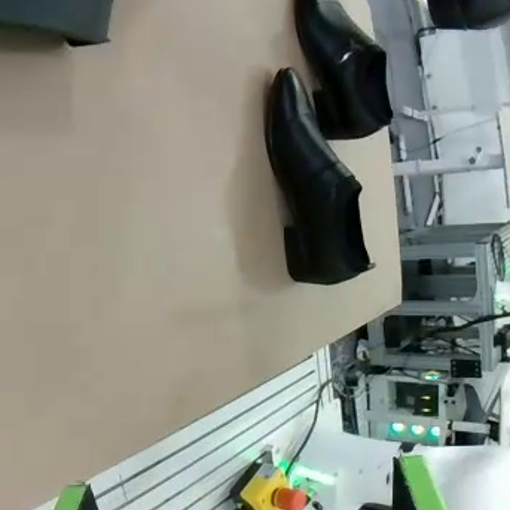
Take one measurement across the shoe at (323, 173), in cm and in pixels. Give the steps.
Physical size ~ 8.7 cm
Edges: (278, 181), (349, 169)
Apparent size = sqrt((349 - 278)**2 + (181 - 169)**2) = 72 px
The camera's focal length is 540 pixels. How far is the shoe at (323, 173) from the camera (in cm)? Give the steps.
Depth = focal length * physical size / apparent size = 540 * 8.7 / 72 = 65.2 cm
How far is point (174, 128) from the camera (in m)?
0.51
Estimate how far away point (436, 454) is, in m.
0.83
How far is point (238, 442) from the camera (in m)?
0.83
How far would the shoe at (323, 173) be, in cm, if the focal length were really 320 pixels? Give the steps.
Depth = focal length * physical size / apparent size = 320 * 8.7 / 72 = 38.7 cm
